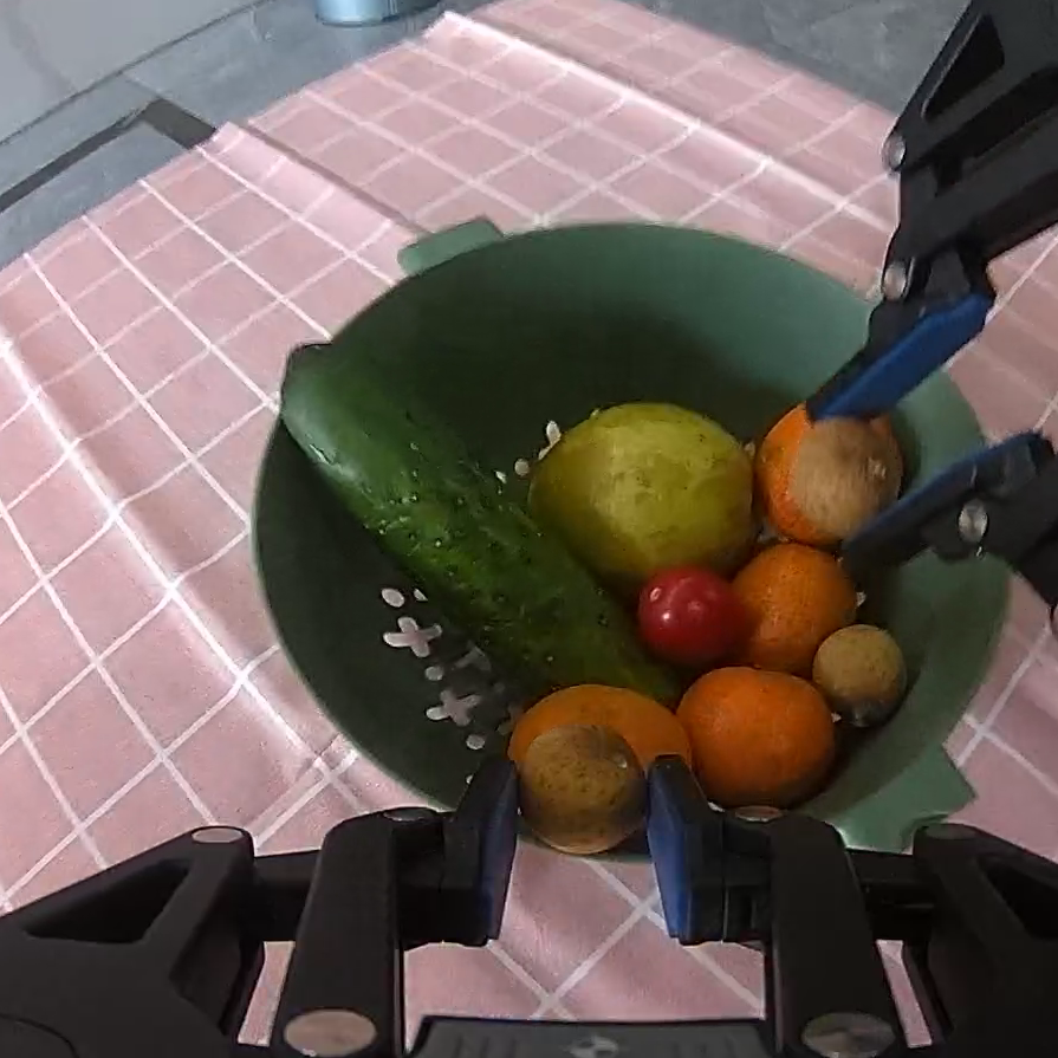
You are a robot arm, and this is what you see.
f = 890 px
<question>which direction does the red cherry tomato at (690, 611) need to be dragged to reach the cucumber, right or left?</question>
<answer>left</answer>
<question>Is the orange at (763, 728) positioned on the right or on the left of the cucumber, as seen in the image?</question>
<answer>right</answer>
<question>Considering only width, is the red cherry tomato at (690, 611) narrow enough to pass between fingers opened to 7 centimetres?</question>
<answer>yes</answer>
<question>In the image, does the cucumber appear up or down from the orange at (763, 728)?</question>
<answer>up</answer>
